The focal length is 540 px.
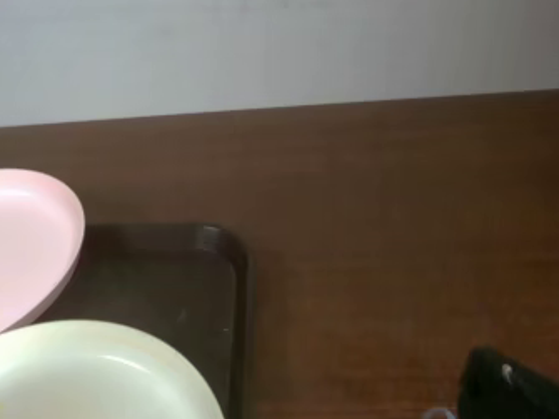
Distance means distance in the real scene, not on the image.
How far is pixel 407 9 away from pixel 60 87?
38.8 centimetres

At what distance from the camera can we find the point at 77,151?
0.542 m

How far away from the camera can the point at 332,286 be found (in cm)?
36.6

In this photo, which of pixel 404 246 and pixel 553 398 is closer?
pixel 553 398

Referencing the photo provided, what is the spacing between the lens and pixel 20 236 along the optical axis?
1.282 ft

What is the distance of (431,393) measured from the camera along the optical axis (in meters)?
0.298

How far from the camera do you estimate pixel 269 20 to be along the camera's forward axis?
0.566 metres

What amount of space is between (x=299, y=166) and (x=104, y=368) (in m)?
0.271

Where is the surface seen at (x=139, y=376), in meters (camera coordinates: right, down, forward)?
(-0.075, 0.088, 0.285)

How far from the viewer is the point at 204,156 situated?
1.717ft

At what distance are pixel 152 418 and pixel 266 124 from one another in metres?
0.372

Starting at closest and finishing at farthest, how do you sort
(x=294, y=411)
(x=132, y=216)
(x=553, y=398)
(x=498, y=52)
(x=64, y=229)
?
(x=553, y=398) < (x=294, y=411) < (x=64, y=229) < (x=132, y=216) < (x=498, y=52)

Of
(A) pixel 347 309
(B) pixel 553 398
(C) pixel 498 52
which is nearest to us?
(B) pixel 553 398

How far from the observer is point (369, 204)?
1.464 ft

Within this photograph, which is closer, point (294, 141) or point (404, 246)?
point (404, 246)

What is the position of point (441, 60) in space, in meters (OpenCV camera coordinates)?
(0.173, -0.162, 0.608)

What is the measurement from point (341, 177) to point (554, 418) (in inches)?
16.10

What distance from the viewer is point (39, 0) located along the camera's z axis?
1.737ft

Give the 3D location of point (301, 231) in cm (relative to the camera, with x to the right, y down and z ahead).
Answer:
(1.5, 1.6, 41.9)

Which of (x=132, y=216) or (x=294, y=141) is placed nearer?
(x=132, y=216)

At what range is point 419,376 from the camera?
30.7 centimetres

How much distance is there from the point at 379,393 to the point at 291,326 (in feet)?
0.210

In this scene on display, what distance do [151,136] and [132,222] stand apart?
0.166 m
